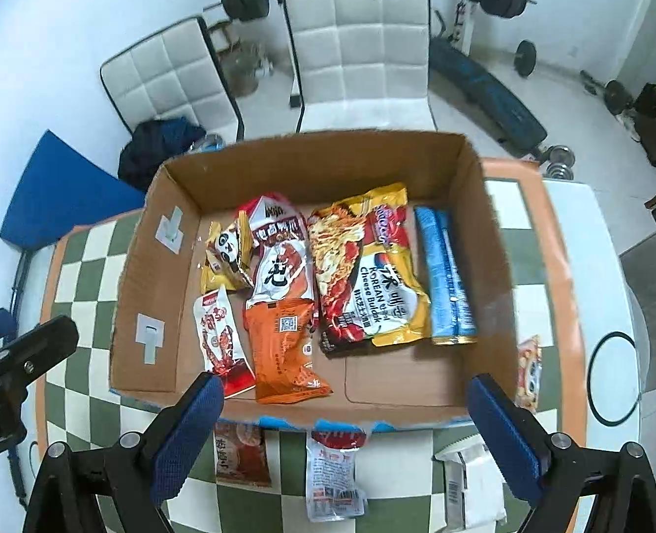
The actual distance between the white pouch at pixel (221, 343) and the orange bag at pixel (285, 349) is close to 83 mm.
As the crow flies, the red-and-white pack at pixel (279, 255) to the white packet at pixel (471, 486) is 315 mm.
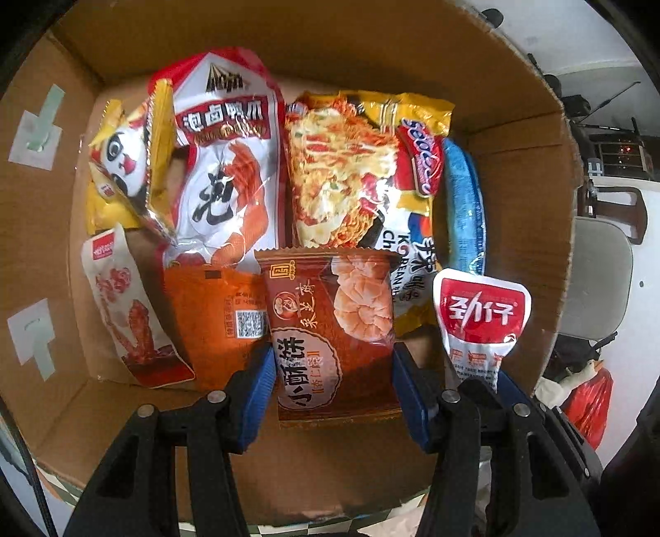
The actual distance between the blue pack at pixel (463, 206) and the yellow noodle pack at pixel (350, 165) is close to 94 mm.
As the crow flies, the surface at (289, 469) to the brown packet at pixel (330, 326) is 88 mm.
